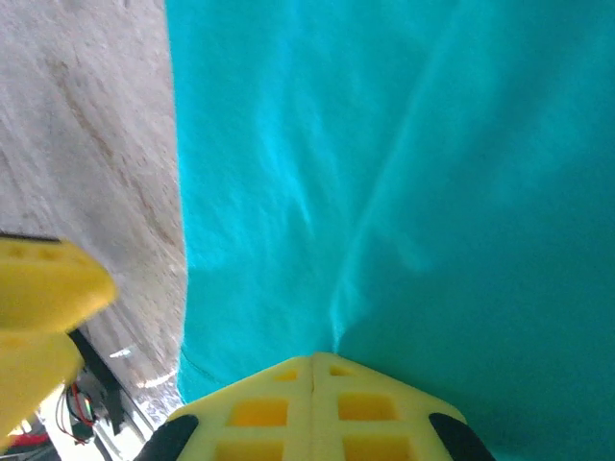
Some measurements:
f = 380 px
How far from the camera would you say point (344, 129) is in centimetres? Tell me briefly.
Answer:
Its depth is about 8.2 centimetres.
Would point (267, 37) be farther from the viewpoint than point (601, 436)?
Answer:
yep
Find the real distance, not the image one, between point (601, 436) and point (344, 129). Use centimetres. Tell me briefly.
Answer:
Roughly 7.6 centimetres in a straight line.
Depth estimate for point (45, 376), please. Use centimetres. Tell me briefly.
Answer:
About 11.6 centimetres from the camera.
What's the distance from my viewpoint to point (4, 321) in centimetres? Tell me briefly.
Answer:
I'd estimate 16.2 centimetres.
